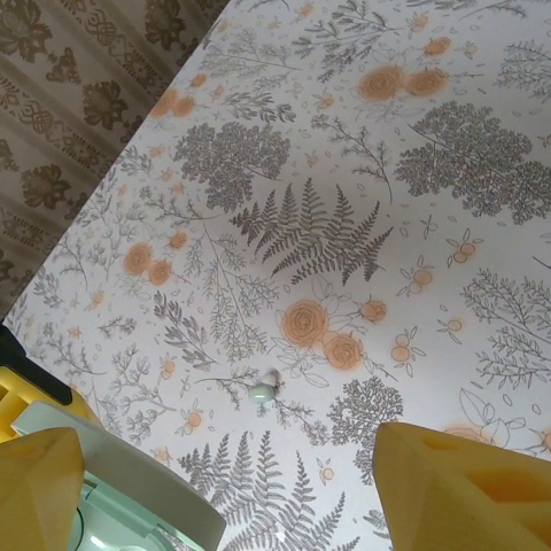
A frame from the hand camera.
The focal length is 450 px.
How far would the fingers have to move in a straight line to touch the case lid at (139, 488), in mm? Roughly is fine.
I'd put it at 41 mm.
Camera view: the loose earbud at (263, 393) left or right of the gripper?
Hmm, right.
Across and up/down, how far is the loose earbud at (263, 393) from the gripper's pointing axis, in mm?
Move 33 mm right and 167 mm down.
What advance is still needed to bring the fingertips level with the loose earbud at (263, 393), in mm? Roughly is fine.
Around 217 mm forward.
